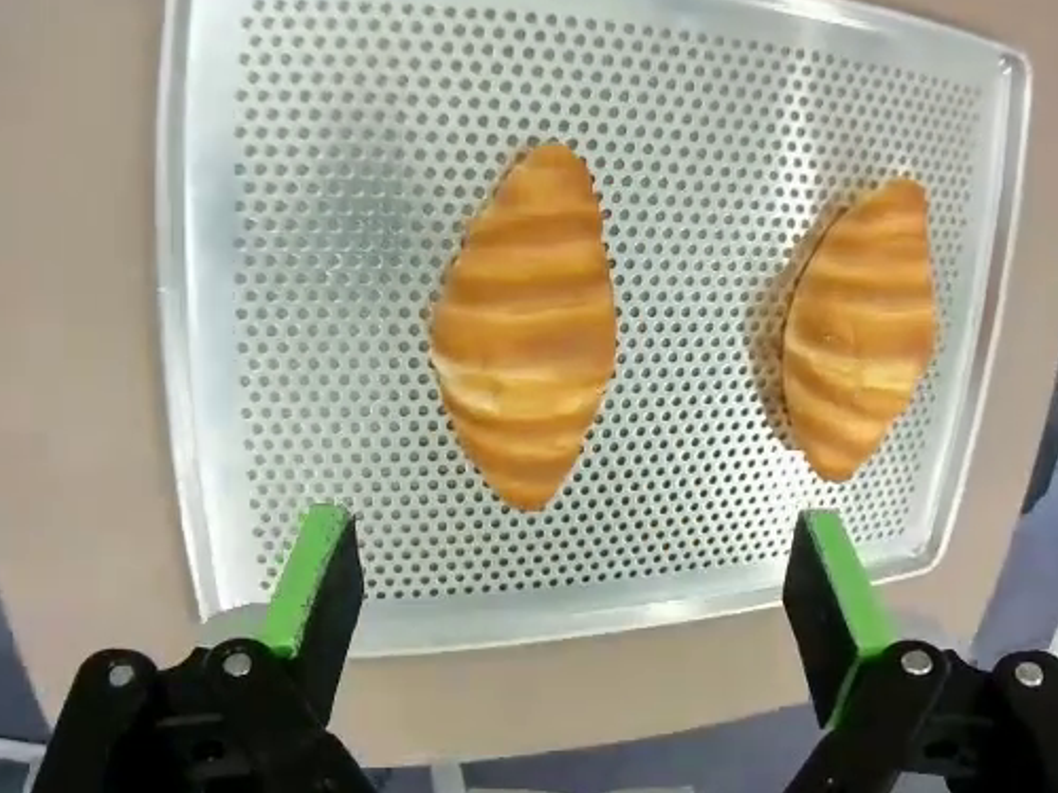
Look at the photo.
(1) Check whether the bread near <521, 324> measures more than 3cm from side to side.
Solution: yes
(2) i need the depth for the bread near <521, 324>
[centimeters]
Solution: 27.0
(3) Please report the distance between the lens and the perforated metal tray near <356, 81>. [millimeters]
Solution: 276
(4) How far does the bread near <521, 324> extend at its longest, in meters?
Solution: 0.138
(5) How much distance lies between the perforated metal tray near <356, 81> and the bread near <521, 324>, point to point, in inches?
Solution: 4.4
